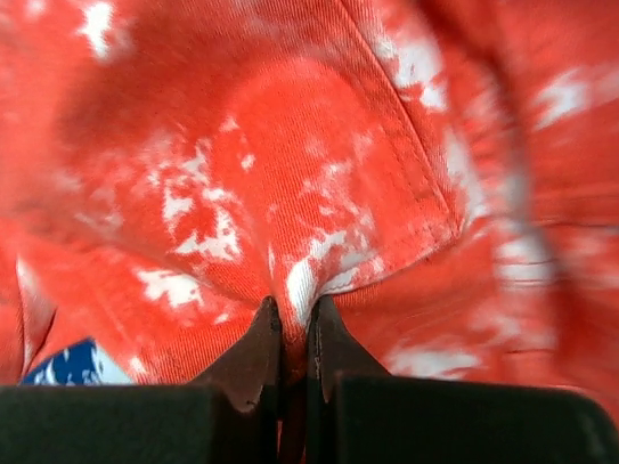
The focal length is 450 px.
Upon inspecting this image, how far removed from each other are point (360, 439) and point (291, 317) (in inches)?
3.55

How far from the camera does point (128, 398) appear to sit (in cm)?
3.2

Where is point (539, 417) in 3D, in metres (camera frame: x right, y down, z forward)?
(0.016, 0.013, 0.031)

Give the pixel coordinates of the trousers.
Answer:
(298,154)

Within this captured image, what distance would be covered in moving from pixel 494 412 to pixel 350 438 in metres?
0.010

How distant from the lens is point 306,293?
0.421 ft

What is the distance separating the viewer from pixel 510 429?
0.101 feet

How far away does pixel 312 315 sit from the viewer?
12.2 centimetres

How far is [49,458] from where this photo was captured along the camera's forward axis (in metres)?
0.029

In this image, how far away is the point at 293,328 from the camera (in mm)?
122

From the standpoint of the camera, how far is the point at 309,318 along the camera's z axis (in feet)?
0.396

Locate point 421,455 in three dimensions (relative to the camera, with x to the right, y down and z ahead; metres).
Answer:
(0.007, 0.015, 0.029)

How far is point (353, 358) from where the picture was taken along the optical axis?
0.091m

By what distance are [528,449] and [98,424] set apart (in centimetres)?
2.9
